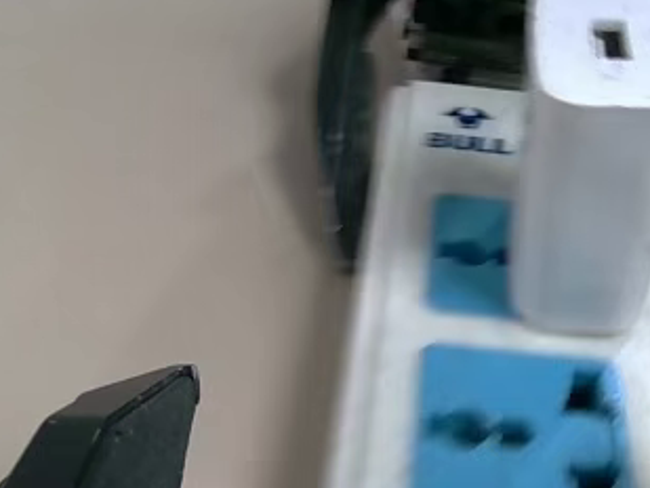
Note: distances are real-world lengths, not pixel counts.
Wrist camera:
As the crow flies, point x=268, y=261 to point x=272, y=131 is 6cm.
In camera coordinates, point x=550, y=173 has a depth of 12cm.
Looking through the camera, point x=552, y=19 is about 13cm away.
